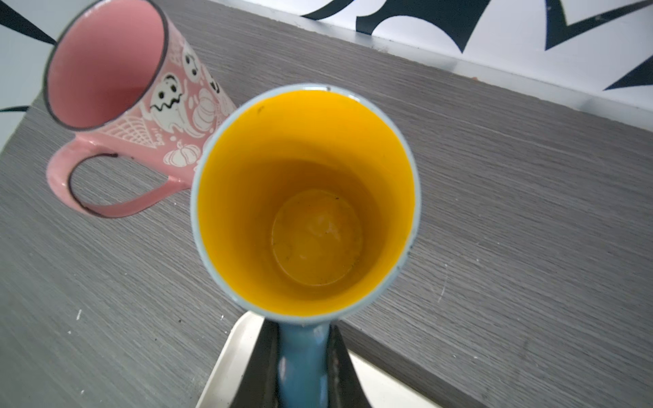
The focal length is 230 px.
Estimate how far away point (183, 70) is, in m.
0.136
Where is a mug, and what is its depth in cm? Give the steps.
Pixel: (141, 122)
Endpoints: (47, 167), (195, 54)
Size in pixels = sqrt((195 - 47)^2 + (167 - 54)^2) = 186 px
Physical size: about 10.8 cm
Distance from the camera = focal length * physical size / size in pixels = 230 * 10.8 / 186 = 13.4 cm
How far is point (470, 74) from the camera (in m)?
0.232
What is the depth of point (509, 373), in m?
0.167
